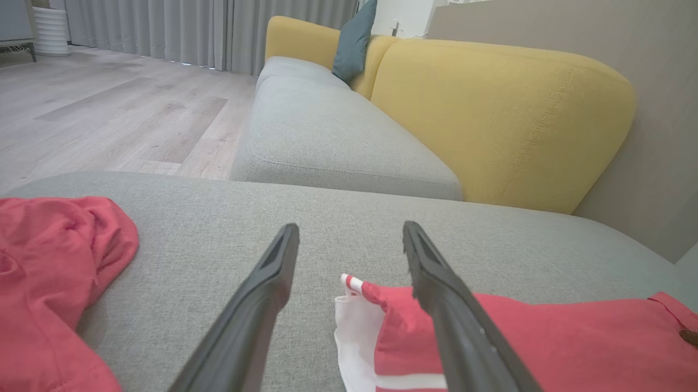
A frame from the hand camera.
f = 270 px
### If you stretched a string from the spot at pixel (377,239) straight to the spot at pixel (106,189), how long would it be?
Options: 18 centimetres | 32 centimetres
32 centimetres

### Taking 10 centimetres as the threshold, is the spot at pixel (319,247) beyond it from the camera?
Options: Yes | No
Yes

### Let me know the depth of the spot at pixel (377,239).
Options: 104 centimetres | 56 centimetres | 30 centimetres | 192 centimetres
30 centimetres

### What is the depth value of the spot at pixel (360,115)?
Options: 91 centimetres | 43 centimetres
91 centimetres

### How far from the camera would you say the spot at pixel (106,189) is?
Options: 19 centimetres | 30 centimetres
30 centimetres

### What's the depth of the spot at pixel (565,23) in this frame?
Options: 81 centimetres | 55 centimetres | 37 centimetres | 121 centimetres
81 centimetres

